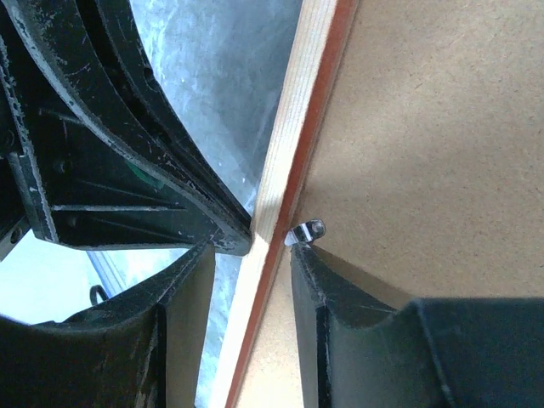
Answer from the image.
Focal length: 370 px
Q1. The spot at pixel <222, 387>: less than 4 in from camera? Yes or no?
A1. No.

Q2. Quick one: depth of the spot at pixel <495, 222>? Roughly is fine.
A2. 4 in.

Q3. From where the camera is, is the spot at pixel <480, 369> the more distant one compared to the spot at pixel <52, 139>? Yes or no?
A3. No.

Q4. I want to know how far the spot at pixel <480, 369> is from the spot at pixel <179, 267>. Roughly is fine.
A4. 4 in.

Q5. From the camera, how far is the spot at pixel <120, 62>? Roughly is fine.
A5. 5 in.

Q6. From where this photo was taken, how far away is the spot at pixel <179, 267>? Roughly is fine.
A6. 4 in.

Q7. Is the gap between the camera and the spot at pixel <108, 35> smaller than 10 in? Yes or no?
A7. Yes.

